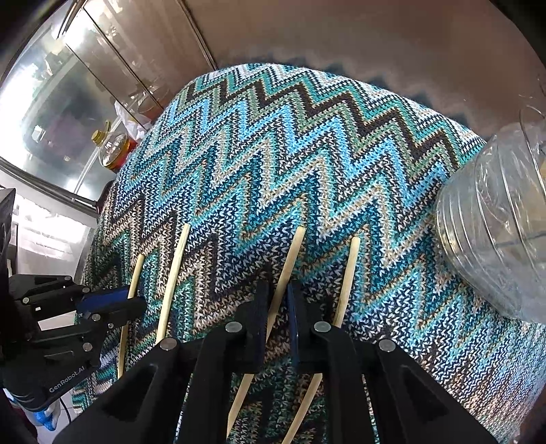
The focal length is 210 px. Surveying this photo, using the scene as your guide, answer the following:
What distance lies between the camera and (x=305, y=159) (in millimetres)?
142

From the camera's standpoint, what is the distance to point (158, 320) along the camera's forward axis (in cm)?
13.3

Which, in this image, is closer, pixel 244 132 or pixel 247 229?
pixel 247 229

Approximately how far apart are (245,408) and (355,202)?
158 mm

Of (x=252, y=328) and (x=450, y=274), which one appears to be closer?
(x=252, y=328)

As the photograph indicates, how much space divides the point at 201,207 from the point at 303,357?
12.3 centimetres

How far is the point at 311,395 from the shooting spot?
0.100 metres

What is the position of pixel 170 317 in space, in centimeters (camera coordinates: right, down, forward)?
(-7.8, 6.2, 13.1)

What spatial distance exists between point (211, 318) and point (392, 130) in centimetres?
19.3

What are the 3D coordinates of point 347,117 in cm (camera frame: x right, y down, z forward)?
(5.7, -9.3, 14.5)

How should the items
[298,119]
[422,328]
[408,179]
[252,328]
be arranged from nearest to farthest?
[252,328] → [422,328] → [408,179] → [298,119]

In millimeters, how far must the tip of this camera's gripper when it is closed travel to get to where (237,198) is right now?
68

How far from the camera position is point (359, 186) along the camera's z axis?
0.130 metres

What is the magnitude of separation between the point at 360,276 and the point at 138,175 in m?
0.198

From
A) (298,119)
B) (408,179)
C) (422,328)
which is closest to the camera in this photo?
(422,328)

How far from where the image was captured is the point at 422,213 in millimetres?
117

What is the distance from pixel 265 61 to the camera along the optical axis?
0.625 feet

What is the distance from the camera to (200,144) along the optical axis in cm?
16.3

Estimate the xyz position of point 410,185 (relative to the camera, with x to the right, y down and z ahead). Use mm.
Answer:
(92, -33, 123)

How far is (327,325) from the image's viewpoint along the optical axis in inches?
3.02

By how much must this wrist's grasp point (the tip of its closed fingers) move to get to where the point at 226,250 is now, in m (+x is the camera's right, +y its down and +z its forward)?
(-0.035, -0.025, 0.006)

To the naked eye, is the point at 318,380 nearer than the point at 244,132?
Yes

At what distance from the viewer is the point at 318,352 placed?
66 millimetres

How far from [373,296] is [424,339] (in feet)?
0.161

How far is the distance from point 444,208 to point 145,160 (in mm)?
241

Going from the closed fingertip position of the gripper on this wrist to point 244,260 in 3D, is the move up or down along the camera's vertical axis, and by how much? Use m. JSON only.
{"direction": "up", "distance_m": 0.019}

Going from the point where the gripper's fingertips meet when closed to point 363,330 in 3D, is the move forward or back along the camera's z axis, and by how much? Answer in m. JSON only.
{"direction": "back", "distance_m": 0.022}
